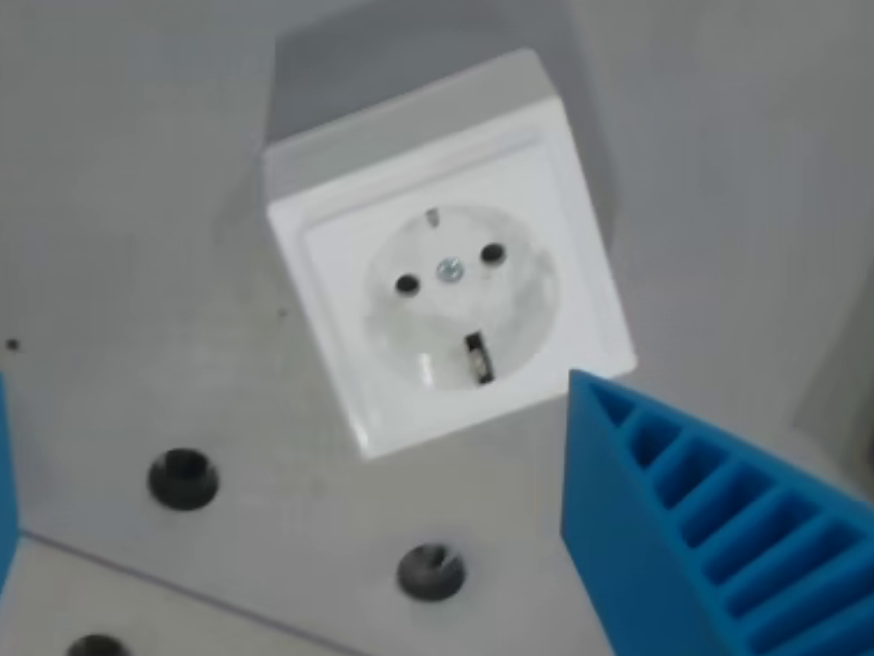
(1) Ignore everything else; how wide is the white socket at [431, 215], in inches? Just the number.
Solution: 2.4
(2) What is the depth value of the white socket at [431, 215], in inches? Just the number.
Solution: 11.2
